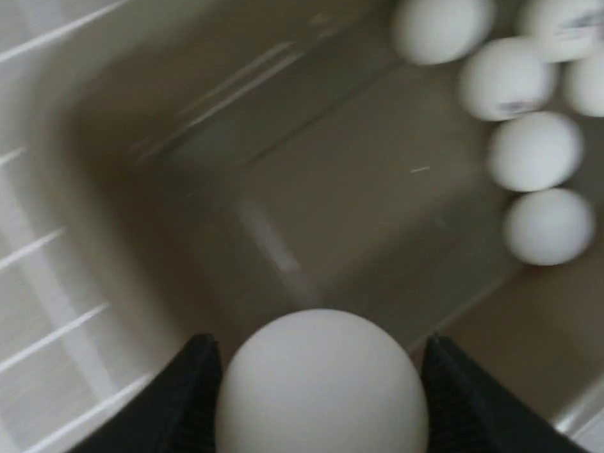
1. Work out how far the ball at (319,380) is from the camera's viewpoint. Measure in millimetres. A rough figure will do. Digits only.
102
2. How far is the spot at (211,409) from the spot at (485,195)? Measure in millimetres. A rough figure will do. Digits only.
240
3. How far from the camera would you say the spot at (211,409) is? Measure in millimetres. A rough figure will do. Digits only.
104
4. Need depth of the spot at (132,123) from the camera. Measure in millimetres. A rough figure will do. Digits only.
263
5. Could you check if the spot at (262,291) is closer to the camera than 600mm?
yes
